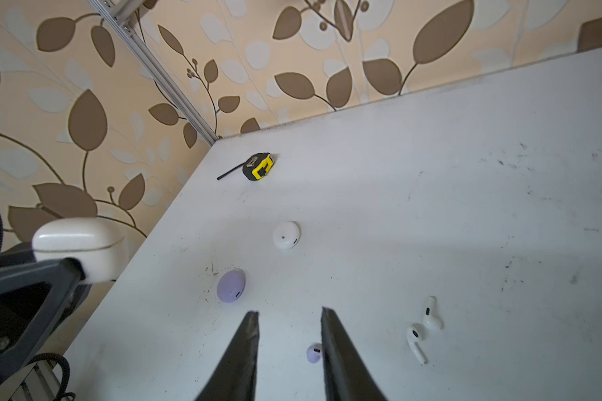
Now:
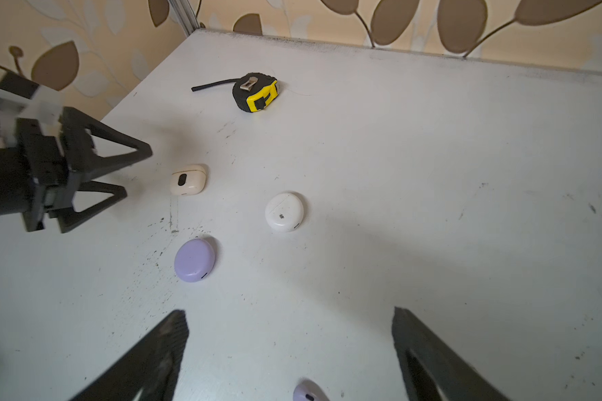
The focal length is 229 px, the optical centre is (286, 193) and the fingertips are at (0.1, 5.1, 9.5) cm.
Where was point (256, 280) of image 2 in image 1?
[274, 286]
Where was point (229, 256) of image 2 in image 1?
[253, 277]
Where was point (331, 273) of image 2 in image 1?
[323, 265]
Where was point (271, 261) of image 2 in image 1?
[282, 271]
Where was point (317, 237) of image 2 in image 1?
[310, 244]
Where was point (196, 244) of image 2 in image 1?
[230, 274]
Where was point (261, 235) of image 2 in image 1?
[272, 256]
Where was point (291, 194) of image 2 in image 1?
[289, 222]
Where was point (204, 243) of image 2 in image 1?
[236, 272]
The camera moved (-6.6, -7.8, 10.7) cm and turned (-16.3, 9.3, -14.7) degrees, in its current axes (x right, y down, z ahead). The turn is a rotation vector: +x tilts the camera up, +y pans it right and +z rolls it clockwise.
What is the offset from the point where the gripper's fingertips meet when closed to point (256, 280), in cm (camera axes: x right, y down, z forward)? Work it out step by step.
In image 1: (274, 286)
Lens distortion: small
Without the rotation = (274, 286) rotated by (16.3, -9.3, 14.7) degrees = (224, 208)
Parallax in y = 208 − 280 = -72 px
Pixels from centre = 208 − 193 = 15 px
Depth = (focal length × move down − pixels from centre × move ahead) ÷ parallax = (229 × (-7.8) − 15 × 10.7) ÷ (-72) = (-1786.2 − 160.5) ÷ (-72) = -1946.7 ÷ (-72) = 27.0 cm
Right of the camera ≈ -3.5 cm
Down from the camera ≈ 9.6 cm
Offset = (right, down, depth) − fingertips = (-3.5, 9.6, 27.0) − (0.1, 5.1, 9.5) = (-3.6, 4.5, 17.5) cm
Would closing now pinch that exact spot? no
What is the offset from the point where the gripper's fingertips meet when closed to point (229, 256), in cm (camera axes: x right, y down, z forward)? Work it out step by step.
In image 1: (253, 277)
Lens distortion: small
Without the rotation = (253, 277) rotated by (16.3, -9.3, 14.7) degrees = (205, 195)
Parallax in y = 195 − 256 = -61 px
Pixels from centre = 195 − 193 = 2 px
Depth = (focal length × move down − pixels from centre × move ahead) ÷ parallax = (229 × (-7.8) − 2 × 10.7) ÷ (-61) = (-1786.2 − 21.4) ÷ (-61) = -1807.6 ÷ (-61) = 29.6 cm
Right of the camera ≈ -7.3 cm
Down from the camera ≈ 7.6 cm
Offset = (right, down, depth) − fingertips = (-7.3, 7.6, 29.6) − (0.1, 5.1, 9.5) = (-7.4, 2.5, 20.1) cm
Would closing now pinch that exact spot? no
